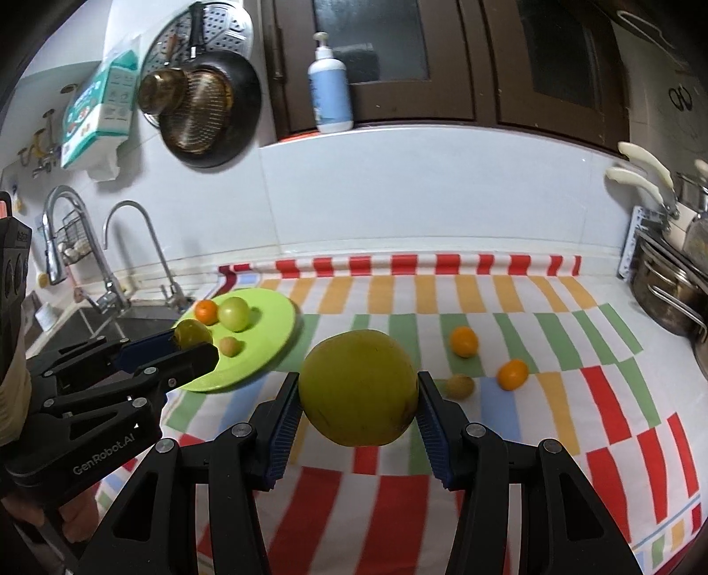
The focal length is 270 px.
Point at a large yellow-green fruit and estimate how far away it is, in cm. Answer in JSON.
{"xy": [357, 384], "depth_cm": 9.1}
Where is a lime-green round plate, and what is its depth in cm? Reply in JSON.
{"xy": [266, 336], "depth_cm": 35.4}
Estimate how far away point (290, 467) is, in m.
0.208
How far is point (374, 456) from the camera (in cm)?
21.3
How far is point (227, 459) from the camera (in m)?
0.060
